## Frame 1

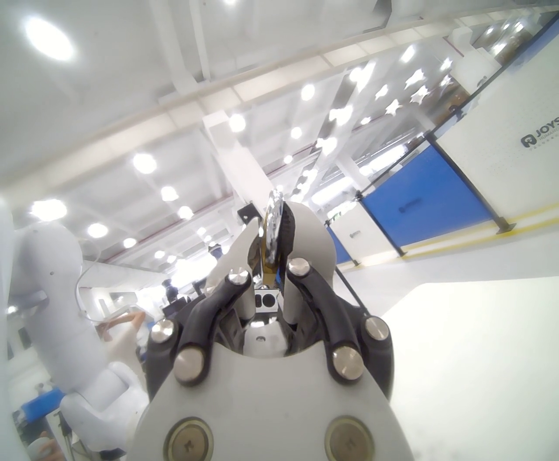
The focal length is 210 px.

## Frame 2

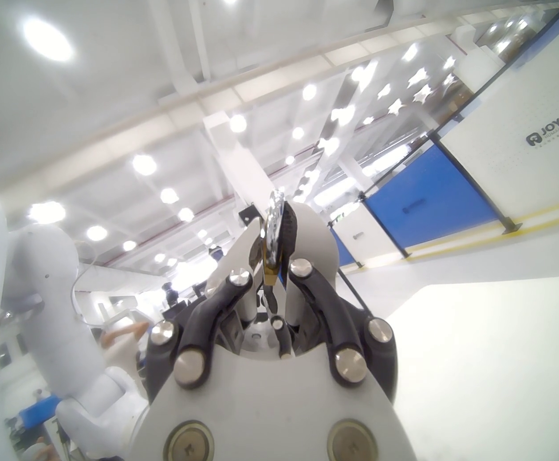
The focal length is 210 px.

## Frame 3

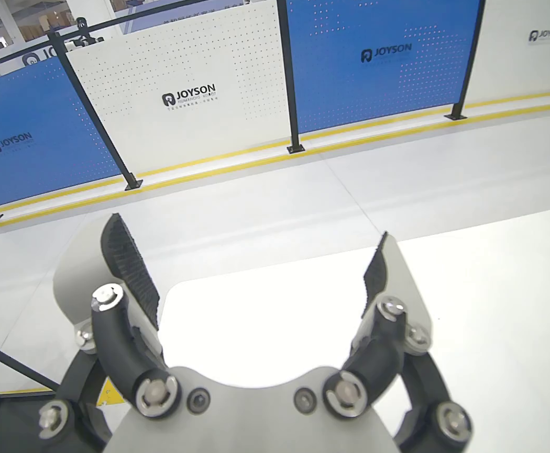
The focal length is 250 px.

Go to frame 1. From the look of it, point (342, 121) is 5.08 m from the camera.
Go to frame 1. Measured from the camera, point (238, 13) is 2.66 m away.
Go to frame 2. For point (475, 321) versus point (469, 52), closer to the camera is point (475, 321).
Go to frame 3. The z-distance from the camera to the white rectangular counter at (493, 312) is 0.36 m.
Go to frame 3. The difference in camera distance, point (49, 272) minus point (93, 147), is -0.42 m.
